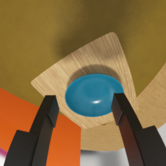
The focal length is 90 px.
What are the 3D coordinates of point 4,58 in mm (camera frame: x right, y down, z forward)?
(-264, -81, 219)

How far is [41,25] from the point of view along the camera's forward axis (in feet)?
0.572

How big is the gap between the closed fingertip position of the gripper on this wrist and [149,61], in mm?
242

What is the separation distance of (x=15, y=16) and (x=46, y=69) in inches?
7.29

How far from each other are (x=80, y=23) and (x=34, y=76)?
203 millimetres

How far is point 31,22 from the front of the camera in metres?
0.167

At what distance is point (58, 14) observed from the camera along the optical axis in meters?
0.162

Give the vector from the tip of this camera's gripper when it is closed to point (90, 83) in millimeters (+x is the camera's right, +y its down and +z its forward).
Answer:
(20, -21, 159)

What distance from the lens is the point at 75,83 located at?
0.247 metres

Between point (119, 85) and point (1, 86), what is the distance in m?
0.464

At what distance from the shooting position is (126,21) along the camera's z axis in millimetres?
163

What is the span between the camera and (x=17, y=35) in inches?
7.16

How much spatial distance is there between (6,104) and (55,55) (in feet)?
2.136

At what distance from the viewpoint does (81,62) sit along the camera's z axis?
0.232 meters

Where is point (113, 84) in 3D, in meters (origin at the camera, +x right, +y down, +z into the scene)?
(0.087, 0.006, 0.250)

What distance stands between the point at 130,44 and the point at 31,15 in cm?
26.1

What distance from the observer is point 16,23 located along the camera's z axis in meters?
0.162

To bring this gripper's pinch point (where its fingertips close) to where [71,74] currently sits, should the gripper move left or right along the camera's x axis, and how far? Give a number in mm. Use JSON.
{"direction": "left", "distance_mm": 36}

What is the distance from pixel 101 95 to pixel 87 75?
0.122 metres

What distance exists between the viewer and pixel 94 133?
251.9 centimetres

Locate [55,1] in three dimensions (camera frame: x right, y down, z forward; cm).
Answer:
(-6.5, -18.2, 14.2)
